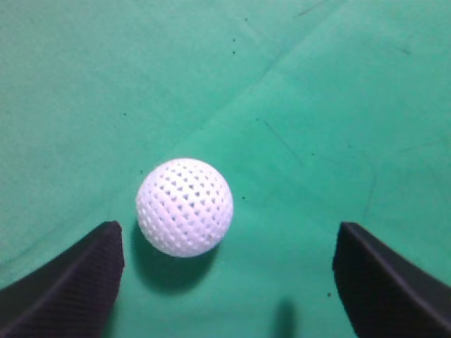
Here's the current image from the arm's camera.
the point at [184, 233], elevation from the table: 4.2 cm
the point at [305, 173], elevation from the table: 0.0 cm
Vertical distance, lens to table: 16.9 cm
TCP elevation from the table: 4.8 cm
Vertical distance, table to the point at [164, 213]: 4.2 cm
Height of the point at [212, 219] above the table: 4.1 cm
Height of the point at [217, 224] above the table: 4.0 cm
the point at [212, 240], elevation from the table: 3.8 cm
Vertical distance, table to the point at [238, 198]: 0.0 cm
